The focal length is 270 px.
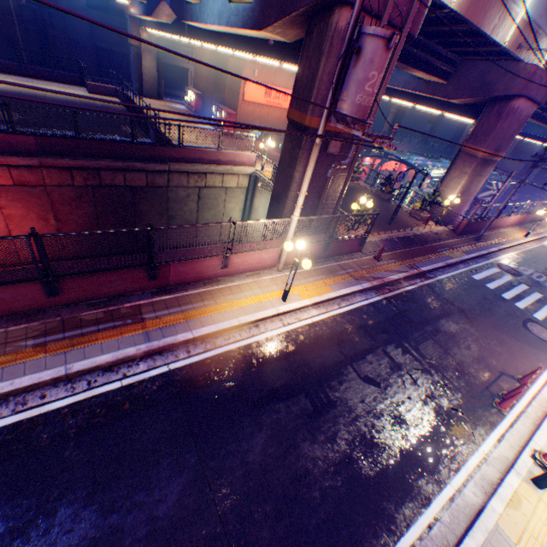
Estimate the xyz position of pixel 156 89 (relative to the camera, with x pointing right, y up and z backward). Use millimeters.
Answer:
(-13357, 21087, -31312)

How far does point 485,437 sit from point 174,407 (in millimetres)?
7920

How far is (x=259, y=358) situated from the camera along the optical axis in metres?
7.49

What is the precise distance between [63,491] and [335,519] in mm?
4768

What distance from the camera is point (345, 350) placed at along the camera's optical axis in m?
8.42

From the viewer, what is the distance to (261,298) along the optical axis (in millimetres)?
9102

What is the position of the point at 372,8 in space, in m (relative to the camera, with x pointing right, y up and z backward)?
(2.86, 7.68, -7.92)

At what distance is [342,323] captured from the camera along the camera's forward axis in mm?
9367

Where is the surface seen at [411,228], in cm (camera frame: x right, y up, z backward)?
(868, 282, -1720)

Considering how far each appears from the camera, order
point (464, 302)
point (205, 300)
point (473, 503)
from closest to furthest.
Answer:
point (473, 503), point (205, 300), point (464, 302)

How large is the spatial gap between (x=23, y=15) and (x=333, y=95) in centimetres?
4566

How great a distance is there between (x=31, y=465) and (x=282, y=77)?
29417mm

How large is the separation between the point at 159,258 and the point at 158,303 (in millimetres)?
1366

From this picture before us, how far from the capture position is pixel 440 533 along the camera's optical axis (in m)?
5.26

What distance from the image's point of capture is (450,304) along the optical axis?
11.9 meters

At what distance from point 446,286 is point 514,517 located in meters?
9.31

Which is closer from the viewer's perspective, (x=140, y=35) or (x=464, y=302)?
(x=464, y=302)

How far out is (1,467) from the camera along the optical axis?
4605 millimetres

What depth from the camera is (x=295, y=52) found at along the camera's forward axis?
10500mm

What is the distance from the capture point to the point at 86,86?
28094 millimetres

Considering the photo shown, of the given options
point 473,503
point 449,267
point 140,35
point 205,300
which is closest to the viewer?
point 473,503

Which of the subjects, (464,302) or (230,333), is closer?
(230,333)

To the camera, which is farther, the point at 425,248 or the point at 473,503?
the point at 425,248
